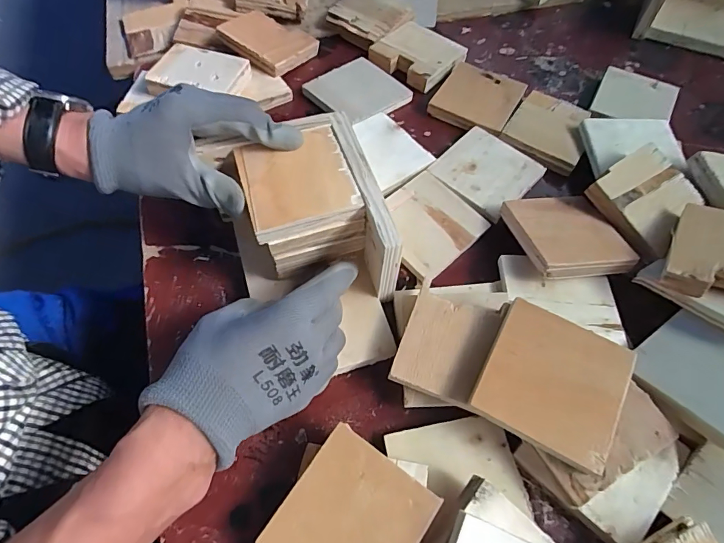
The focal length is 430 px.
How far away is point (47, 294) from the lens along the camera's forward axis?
490 millimetres

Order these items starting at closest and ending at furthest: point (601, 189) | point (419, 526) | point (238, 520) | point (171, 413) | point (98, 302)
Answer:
point (171, 413), point (419, 526), point (238, 520), point (601, 189), point (98, 302)

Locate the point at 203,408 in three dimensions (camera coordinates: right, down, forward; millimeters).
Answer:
(-90, 78, 243)

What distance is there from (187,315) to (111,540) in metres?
0.179

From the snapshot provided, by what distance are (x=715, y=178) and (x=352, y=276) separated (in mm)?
346

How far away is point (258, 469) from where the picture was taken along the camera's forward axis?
1.037 ft

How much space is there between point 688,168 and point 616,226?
0.350 ft

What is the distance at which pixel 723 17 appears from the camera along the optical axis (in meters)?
0.587

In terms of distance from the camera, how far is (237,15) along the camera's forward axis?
54.4 centimetres

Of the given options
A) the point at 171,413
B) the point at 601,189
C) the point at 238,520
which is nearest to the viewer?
the point at 171,413

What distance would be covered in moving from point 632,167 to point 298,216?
313mm

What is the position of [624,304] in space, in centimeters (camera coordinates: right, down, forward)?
(22.6, 2.9, 36.9)

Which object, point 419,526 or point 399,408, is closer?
point 419,526

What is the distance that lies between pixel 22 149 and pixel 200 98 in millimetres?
132

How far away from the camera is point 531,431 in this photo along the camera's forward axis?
0.926ft

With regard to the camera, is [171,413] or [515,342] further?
[515,342]

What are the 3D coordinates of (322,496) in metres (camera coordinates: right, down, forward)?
(-0.026, 0.147, 0.280)

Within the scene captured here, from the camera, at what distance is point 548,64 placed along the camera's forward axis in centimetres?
55.3

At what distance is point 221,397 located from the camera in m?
0.249

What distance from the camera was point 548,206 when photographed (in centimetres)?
40.6

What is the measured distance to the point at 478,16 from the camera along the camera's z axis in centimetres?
60.2

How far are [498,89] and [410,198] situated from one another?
0.625 ft

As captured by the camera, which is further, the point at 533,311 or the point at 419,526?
the point at 533,311
